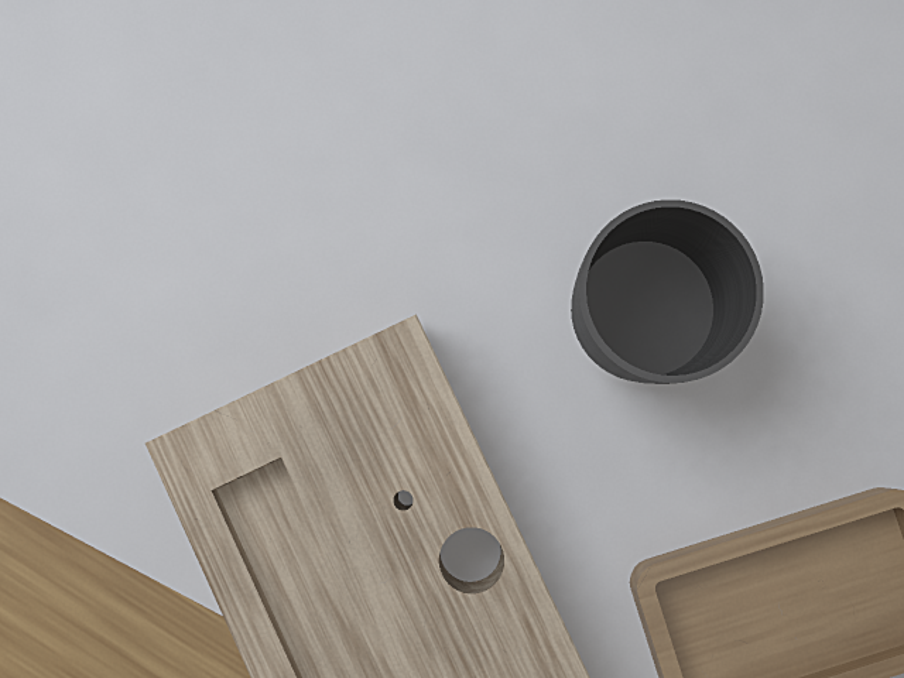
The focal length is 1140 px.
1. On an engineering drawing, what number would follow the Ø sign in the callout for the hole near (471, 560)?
Around 1.7 cm.
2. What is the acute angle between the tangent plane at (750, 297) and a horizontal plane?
Around 87 deg.
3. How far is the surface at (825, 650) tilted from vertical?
Around 90 deg.
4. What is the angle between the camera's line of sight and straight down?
Around 5 deg.
